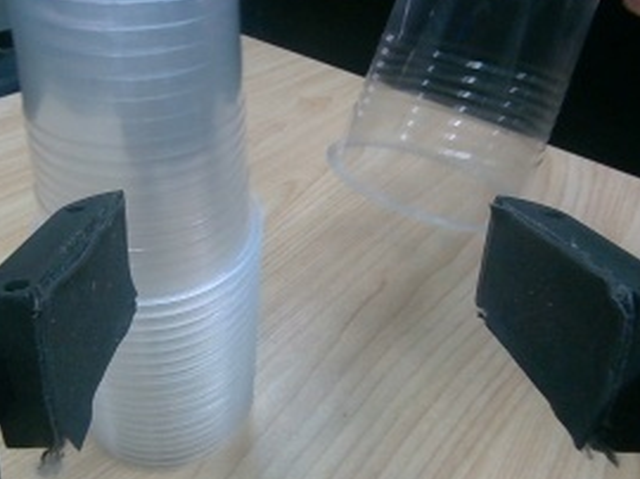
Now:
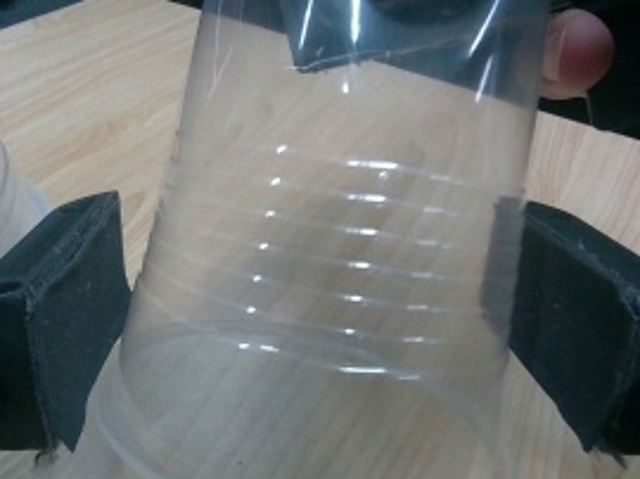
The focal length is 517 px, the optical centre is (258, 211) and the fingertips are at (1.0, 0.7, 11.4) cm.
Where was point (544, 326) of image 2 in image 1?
[613, 290]
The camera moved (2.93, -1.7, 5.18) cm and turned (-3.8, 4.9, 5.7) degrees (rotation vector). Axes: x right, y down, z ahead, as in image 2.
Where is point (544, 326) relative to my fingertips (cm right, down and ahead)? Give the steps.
Same point in image 1: (613, 290)
Lens distortion: small
Corrected for the turn = (613, 290) rotated by (3.8, -4.9, -5.7) degrees = (554, 221)
Parallax in y = 221 - 326 = -105 px
Pixels from centre = 221 - 211 = 10 px
Depth = (focal length · move down - pixels from centre · move ahead) / parallax = (517 · (-1.7) - 10 · 5.18) / (-105) = (-878.9 - 51.8) / (-105) = -930.7 / (-105) = 8.9 cm
Right of the camera = (x - centre x) · depth / focal length = (544 - 258) · 8.9 / 517 = 4.9 cm
Down from the camera = (y - centre y) · depth / focal length = (326 - 211) · 8.9 / 517 = 2.0 cm
From the fingertips = (right, down, depth) - fingertips = (4.9, 2.0, 8.9) - (1.0, 0.7, 11.4) = (3.9, 1.3, -2.5) cm
Between the fingers? maybe
